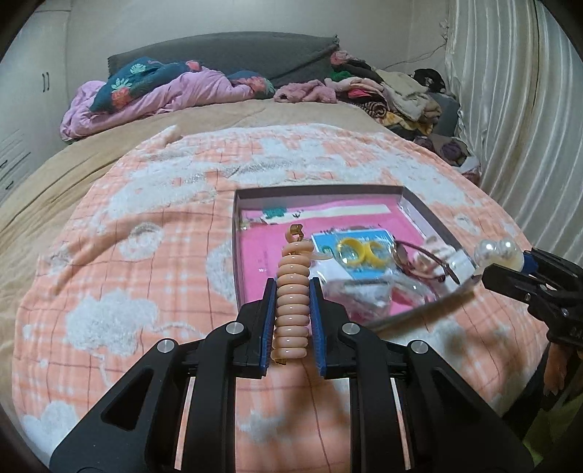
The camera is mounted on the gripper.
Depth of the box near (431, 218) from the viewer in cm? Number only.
31.9

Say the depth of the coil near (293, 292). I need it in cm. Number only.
10.9

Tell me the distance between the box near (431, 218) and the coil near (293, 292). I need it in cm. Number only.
31.6

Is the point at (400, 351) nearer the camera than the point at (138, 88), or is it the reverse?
point at (400, 351)

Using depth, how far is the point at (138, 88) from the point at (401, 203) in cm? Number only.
144.9

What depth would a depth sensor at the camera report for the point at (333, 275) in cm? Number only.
23.6

